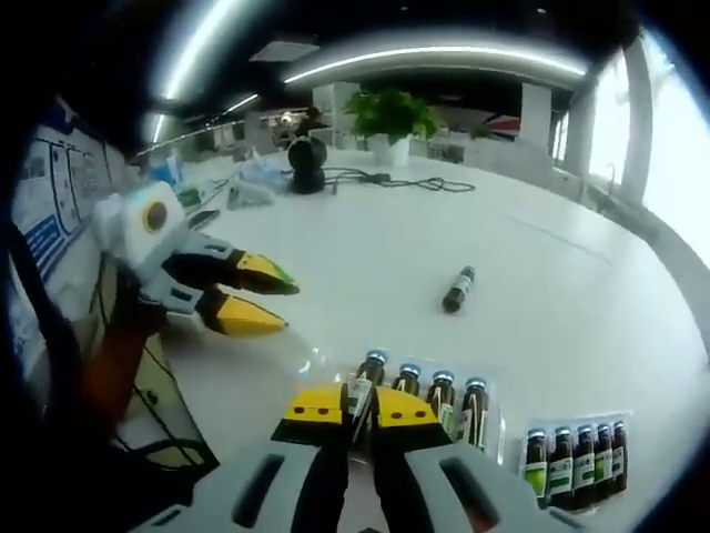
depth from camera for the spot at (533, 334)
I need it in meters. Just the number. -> 0.184
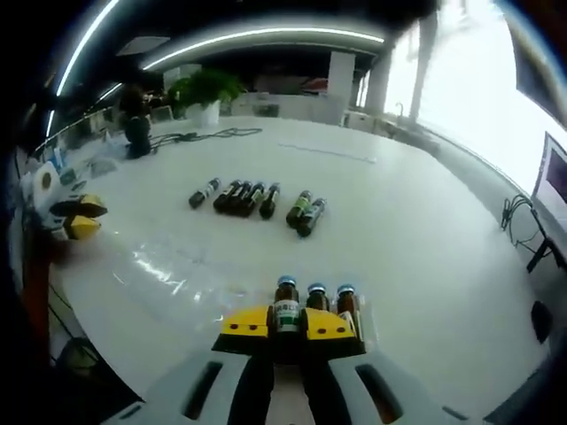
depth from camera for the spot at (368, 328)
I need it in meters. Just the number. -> 0.129
